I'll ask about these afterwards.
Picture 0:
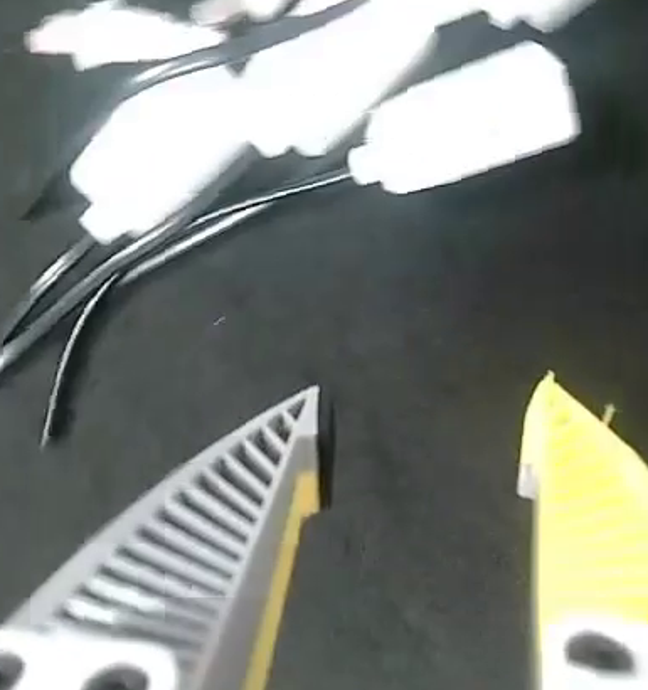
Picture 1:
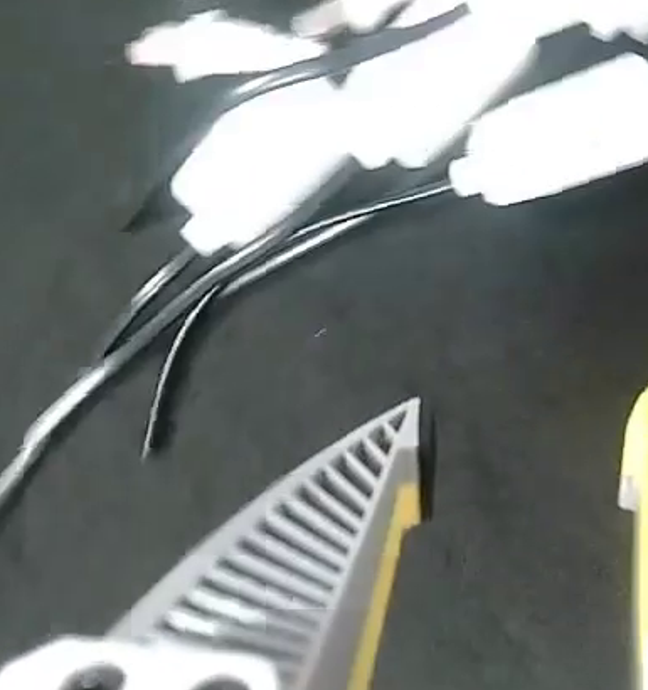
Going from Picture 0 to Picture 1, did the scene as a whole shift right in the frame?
Yes.

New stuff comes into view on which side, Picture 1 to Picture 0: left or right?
Right.

